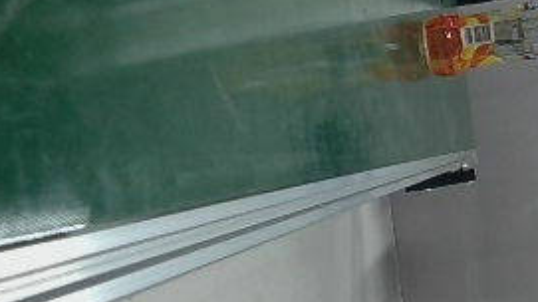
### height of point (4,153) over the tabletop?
0.0 cm.

